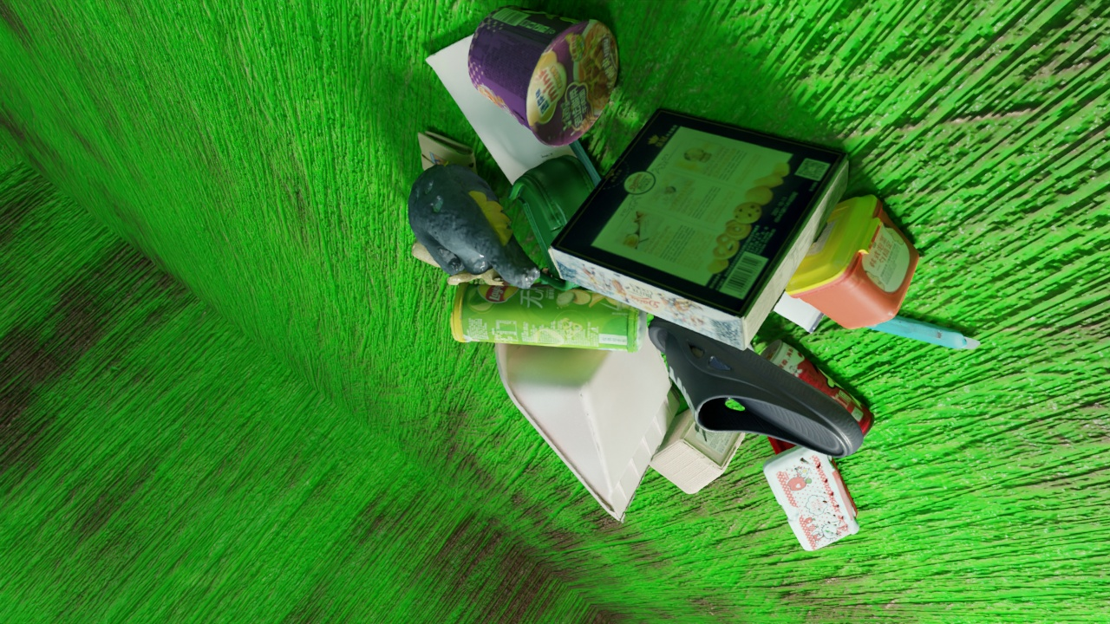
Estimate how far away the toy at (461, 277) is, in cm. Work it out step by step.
Opposite edges: (411, 248), (509, 284)
True size ≈ 14.9 cm
Size in pixels = sqrt((509 - 411)^2 + (284 - 248)^2) = 104 px
Focal length ≈ 800 px
Distance = focal length * true size / size in pixels = 800 * 14.9 / 104 = 114.6 cm
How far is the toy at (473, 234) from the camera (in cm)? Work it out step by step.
Opposite edges: (449, 164), (521, 288)
True size ≈ 17.3 cm
Size in pixels = sqrt((521 - 449)^2 + (288 - 164)^2) = 143 px
Distance = focal length * true size / size in pixels = 800 * 17.3 / 143 = 96.8 cm
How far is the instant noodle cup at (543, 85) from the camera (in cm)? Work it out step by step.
Opposite edges: (468, 72), (619, 72)
True size ≈ 13.4 cm
Size in pixels = 619 - 468 = 151 px
Distance = focal length * true size / size in pixels = 800 * 13.4 / 151 = 71.0 cm
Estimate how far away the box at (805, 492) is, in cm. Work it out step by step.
Opposite edges: (789, 448), (834, 542)
True size ≈ 13.4 cm
Size in pixels = sqrt((834 - 789)^2 + (542 - 448)^2) = 104 px
Distance = focal length * true size / size in pixels = 800 * 13.4 / 104 = 103.1 cm
